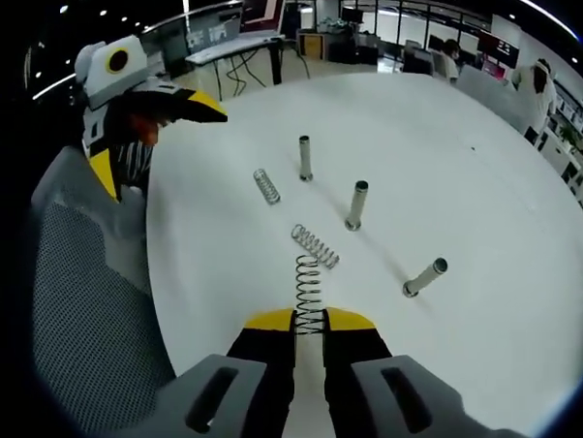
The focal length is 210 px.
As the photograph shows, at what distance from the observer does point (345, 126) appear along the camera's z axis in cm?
33.0

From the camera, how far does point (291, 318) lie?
95 millimetres

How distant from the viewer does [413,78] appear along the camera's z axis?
0.61 m

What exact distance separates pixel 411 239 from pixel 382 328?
0.323 ft

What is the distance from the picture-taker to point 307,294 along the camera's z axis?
0.17 metres

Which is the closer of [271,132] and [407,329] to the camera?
[407,329]

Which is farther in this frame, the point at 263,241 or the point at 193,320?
the point at 263,241

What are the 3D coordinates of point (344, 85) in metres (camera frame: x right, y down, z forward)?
(0.144, -0.379, 0.480)

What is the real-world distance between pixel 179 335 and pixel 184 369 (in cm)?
3.4

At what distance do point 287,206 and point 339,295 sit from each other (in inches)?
4.41

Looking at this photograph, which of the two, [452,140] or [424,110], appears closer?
[452,140]

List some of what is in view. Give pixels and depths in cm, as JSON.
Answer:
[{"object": "spring", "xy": [306, 280], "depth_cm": 17.7}]

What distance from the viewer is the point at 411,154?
0.27m

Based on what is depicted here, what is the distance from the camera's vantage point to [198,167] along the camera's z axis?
0.971 feet

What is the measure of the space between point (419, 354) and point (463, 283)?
0.09m

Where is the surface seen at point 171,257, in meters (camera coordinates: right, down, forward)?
(-0.137, 0.043, 0.203)

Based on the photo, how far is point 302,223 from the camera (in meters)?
0.21

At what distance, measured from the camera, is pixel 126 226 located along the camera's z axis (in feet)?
0.74
